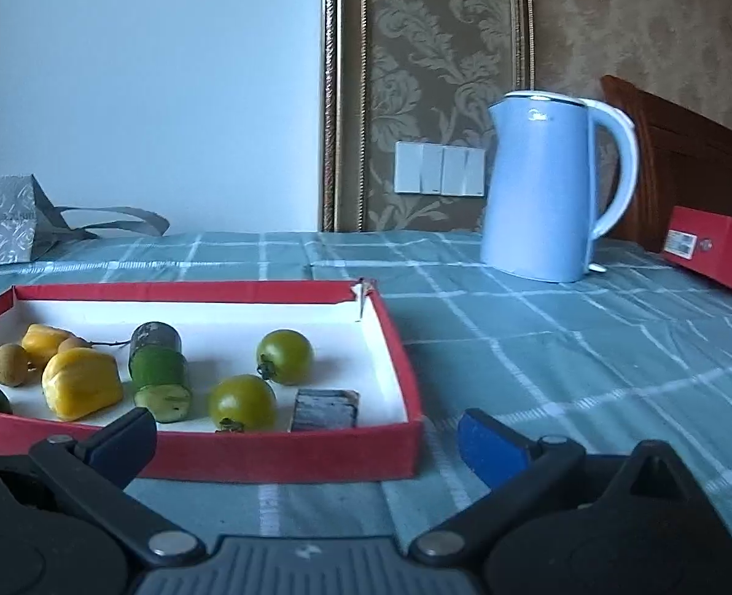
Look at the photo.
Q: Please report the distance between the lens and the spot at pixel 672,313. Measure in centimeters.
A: I'd say 45.0 cm.
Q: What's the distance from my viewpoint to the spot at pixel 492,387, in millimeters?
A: That's 297 mm.
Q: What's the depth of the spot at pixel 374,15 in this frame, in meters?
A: Its depth is about 0.672 m.
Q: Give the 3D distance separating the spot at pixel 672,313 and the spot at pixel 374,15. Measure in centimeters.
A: My estimate is 63.7 cm.
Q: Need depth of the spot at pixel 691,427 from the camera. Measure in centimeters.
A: 24.8 cm.
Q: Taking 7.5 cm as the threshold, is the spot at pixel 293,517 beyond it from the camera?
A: yes
